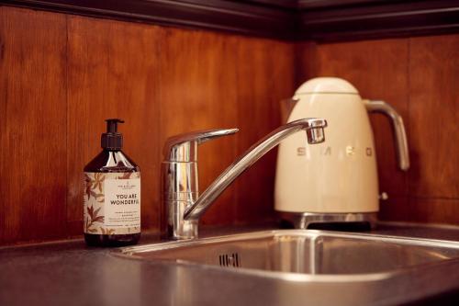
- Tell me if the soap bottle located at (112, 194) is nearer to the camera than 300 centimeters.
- Yes.
